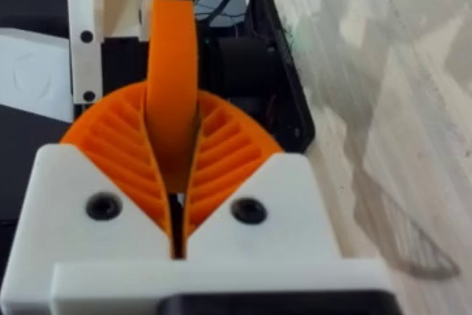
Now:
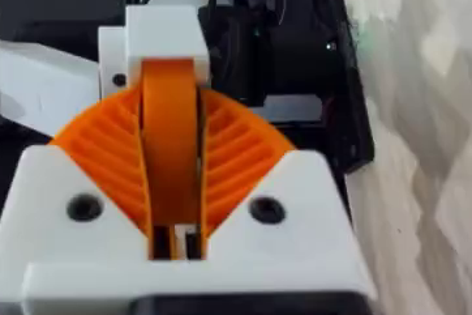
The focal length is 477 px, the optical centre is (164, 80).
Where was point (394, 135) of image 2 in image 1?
[326, 108]
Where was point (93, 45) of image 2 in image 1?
[62, 24]
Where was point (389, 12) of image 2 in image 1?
[314, 8]
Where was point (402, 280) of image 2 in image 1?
[348, 237]
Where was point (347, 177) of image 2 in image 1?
hidden
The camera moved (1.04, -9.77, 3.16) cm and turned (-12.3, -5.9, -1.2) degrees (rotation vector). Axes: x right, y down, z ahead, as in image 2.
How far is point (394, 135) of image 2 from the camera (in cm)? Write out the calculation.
In image 1: (326, 108)
Lens distortion: small
Corrected for the turn = (326, 108) rotated by (12.3, 5.9, 1.2) degrees = (386, 8)
Parallax in y = 8 − 135 = -127 px
Pixels from centre = 8 − 80 = -72 px
Depth = (focal length × move down − pixels from centre × move ahead) / parallax = (477 × (-9.77) − (-72) × 3.16) / (-127) = (-4660.29 − (-227.52)) / (-127) = -4432.77 / (-127) = 34.9 cm
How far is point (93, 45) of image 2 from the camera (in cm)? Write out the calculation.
In image 1: (62, 24)
Lens distortion: small
Corrected for the turn = (62, 24) rotated by (12.3, 5.9, 1.2) degrees = (111, -84)
Parallax in y = -84 − 45 = -129 px
Pixels from centre = -84 − 80 = -164 px
Depth = (focal length × move down − pixels from centre × move ahead) / parallax = (477 × (-9.77) − (-164) × 3.16) / (-129) = (-4660.29 − (-518.24)) / (-129) = -4142.05 / (-129) = 32.1 cm
